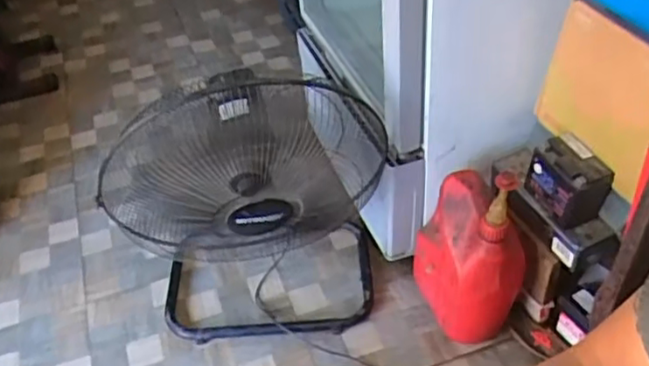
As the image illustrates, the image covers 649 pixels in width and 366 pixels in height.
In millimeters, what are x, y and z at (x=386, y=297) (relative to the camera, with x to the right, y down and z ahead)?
(127, 236, 1316)

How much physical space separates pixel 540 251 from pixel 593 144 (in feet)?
0.676

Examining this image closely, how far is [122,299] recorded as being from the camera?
4.469ft

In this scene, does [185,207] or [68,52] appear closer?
[185,207]

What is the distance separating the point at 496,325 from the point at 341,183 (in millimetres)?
388

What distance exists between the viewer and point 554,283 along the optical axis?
1.142 m

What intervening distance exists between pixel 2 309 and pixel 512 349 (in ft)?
3.464

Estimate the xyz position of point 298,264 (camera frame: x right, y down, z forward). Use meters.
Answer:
(-0.055, 0.175, 1.361)

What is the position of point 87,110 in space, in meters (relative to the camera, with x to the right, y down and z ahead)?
(-0.676, -0.205, 1.813)

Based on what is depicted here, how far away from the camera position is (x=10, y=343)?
1277 mm

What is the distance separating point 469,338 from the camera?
3.899ft

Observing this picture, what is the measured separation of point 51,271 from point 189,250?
44.8cm

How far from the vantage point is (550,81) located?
41.05 inches

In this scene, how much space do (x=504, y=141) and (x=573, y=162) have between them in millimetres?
202

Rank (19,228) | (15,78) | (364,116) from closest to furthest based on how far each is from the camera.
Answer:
1. (364,116)
2. (19,228)
3. (15,78)

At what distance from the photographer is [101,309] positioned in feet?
4.428

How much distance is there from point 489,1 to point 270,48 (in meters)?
0.998

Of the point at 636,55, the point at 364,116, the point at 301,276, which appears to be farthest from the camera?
the point at 301,276

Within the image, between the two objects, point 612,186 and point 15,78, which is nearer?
point 612,186

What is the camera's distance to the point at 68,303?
135.5 cm

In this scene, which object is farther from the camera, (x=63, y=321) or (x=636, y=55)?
(x=63, y=321)

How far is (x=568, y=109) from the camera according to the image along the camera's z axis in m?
1.028

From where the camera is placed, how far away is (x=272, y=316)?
128.5 cm
